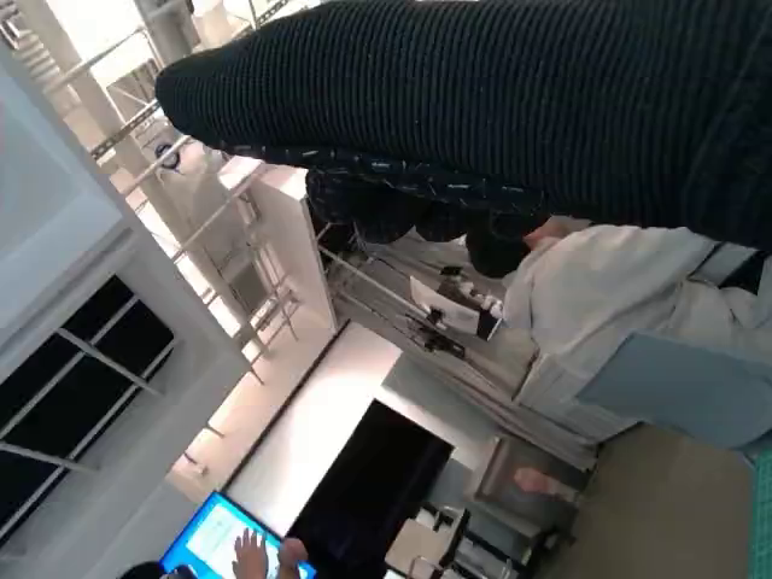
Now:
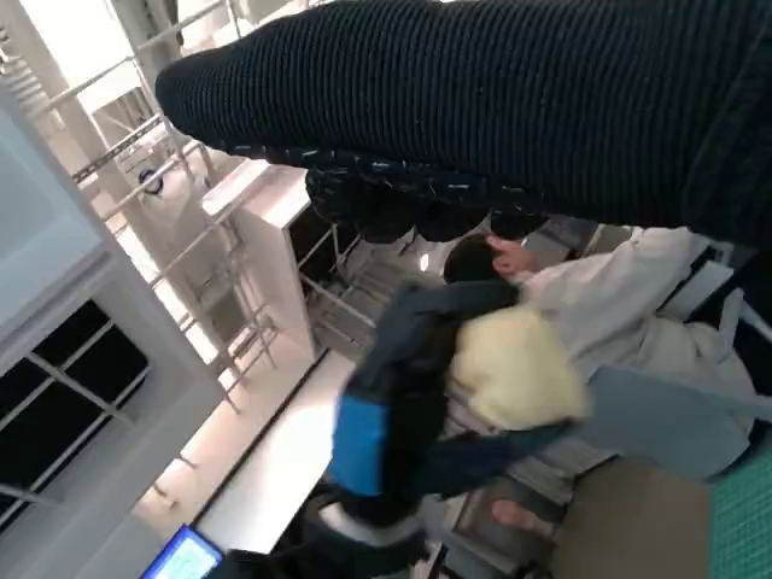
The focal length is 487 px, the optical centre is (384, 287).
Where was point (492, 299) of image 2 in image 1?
moved
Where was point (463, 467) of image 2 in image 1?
moved
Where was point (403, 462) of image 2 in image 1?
moved
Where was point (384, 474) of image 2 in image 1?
moved
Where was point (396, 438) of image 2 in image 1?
moved
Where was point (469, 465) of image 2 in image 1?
moved
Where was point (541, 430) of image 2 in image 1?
moved
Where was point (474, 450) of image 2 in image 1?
moved
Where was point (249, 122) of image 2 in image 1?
on the gripper
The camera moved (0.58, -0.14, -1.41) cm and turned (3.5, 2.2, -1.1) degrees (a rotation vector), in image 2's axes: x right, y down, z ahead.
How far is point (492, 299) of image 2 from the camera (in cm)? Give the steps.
Same point in image 1: it moved, so can't triangulate
Depth by eye ~ 22.0 cm
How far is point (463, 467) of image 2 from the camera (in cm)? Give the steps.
Same point in image 1: it moved, so can't triangulate
Depth by eye ~ 24.2 cm
